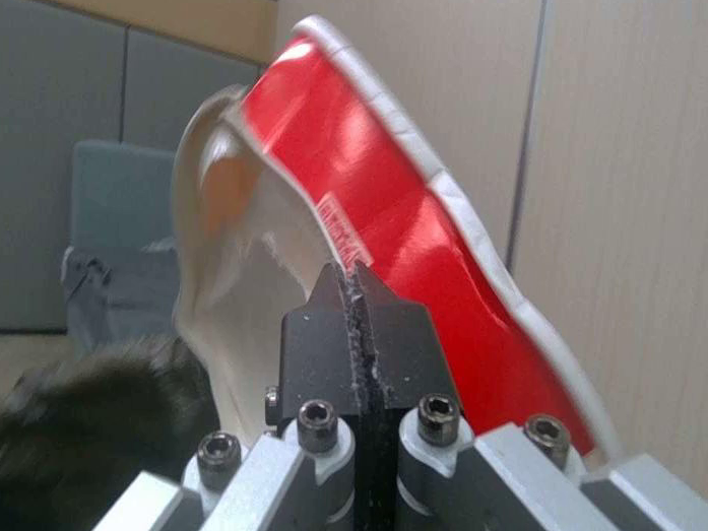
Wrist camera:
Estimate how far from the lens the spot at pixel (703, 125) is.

Approx. 84.1 centimetres

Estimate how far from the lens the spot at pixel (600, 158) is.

Approx. 96.7 centimetres

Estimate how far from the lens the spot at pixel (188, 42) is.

Approx. 183.3 centimetres

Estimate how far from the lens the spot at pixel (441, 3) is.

Approx. 125.9 centimetres

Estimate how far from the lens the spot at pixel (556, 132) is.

Approx. 103.8 centimetres

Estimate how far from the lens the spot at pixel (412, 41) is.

Approx. 133.5 centimetres

